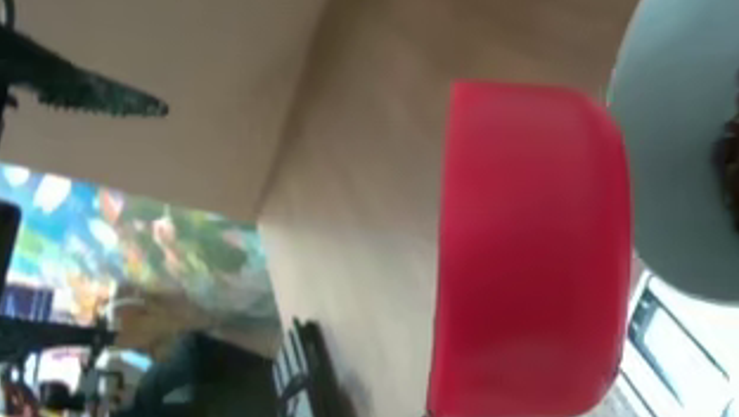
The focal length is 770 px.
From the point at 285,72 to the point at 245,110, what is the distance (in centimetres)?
7.2

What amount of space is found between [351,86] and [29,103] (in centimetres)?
41.4

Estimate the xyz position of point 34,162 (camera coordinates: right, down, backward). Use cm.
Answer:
(-41.0, -5.8, -98.9)

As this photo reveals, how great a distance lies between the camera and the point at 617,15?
15.41 inches

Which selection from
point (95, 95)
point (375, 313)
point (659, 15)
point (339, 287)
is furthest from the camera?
point (339, 287)

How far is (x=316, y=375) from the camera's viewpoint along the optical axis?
0.655m

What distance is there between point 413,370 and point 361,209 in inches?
7.82

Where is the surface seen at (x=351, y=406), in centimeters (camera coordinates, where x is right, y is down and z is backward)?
(-1.2, 15.4, -60.9)

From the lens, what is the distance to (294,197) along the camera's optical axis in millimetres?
895

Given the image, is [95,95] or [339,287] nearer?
[95,95]

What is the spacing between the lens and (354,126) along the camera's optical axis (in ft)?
2.480

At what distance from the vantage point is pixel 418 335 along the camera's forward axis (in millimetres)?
528

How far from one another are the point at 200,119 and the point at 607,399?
76.6 centimetres

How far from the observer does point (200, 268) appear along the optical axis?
2.987m

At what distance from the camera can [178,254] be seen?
9.783 feet

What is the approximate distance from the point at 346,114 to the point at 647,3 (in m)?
0.560

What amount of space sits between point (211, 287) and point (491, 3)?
8.374 ft

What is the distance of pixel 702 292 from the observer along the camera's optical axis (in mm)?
190

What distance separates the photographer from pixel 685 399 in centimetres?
27.2

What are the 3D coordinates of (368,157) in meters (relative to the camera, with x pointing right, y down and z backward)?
(0.001, -0.046, -0.700)

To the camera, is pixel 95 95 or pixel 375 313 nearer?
pixel 95 95

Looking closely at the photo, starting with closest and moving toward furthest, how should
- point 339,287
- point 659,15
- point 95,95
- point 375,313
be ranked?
point 659,15, point 95,95, point 375,313, point 339,287
